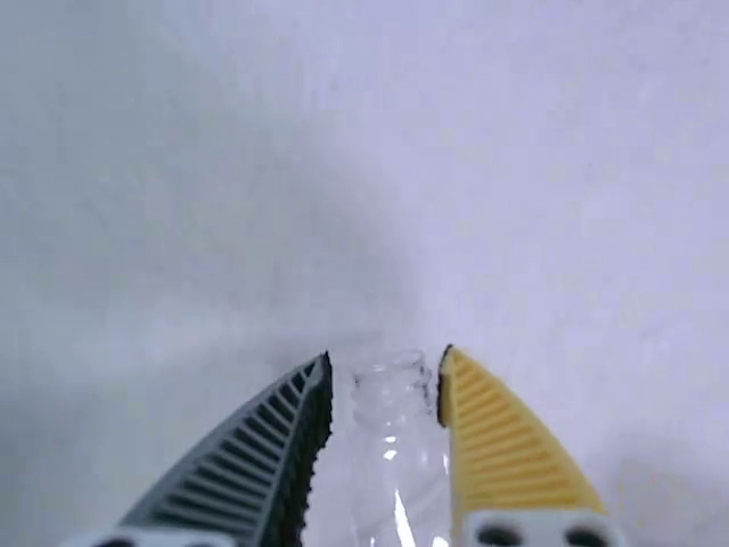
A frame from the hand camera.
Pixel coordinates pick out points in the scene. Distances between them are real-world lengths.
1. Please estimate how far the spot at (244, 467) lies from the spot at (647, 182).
~0.125 metres
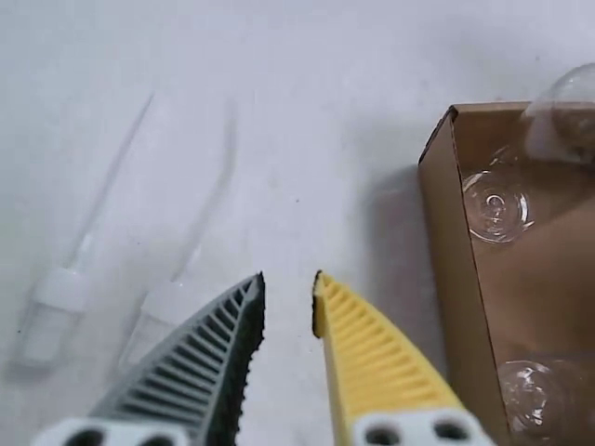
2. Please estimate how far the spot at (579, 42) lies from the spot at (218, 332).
~0.298 metres
